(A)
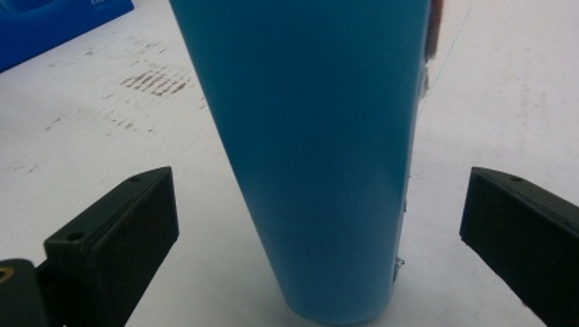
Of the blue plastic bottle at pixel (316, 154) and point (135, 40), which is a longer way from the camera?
point (135, 40)

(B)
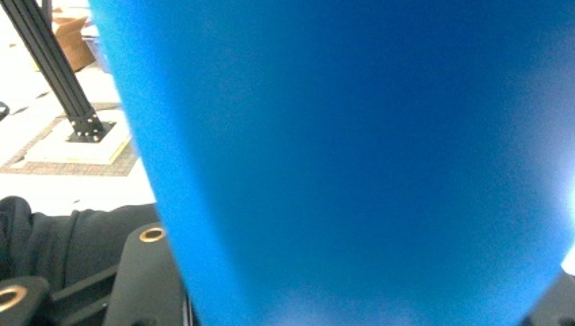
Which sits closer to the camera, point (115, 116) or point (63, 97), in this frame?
point (63, 97)

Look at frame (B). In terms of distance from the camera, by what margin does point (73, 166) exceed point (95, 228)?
1043 mm

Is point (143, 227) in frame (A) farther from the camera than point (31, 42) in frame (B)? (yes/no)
no

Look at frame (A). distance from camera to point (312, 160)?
54 mm

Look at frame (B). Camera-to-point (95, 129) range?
1562 mm

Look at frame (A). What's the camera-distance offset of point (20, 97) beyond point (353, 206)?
239 mm

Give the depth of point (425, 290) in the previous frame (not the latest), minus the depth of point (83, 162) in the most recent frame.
-1307 mm

